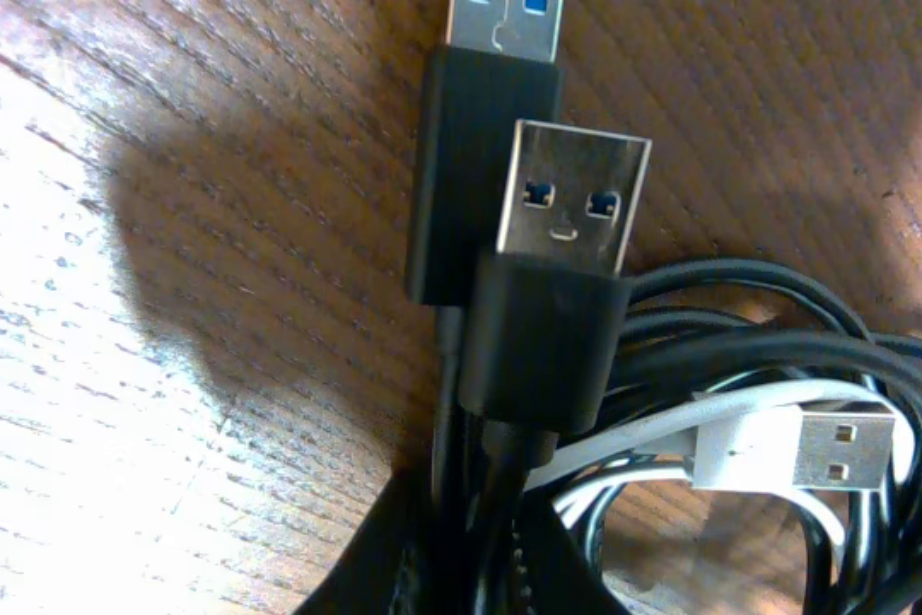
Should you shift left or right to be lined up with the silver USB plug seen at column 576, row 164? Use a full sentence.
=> In the photo, the silver USB plug seen at column 576, row 164 is found to the right of the gripper.
